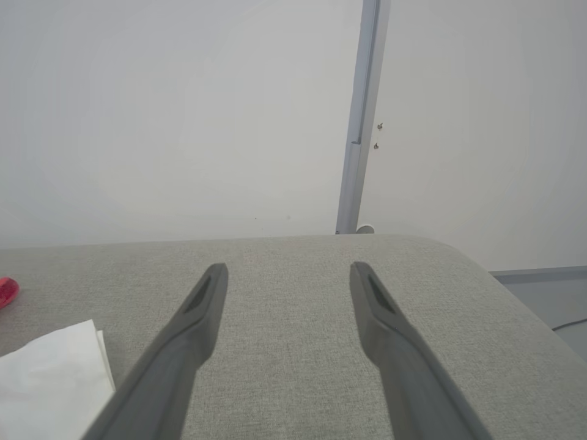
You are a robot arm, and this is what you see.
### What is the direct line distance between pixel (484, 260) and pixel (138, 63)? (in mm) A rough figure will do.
936

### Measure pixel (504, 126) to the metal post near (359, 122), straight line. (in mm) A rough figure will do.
329

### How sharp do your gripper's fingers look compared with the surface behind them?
The fingers look blurry, while the surface behind them is in sharper focus.

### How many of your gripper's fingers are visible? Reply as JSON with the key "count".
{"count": 2}

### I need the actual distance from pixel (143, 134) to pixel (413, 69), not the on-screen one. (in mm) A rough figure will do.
492

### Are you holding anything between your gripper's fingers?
No, nothing.

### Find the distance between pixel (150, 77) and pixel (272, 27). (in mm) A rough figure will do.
196

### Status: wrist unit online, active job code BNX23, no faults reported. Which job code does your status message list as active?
Job code BNX23.

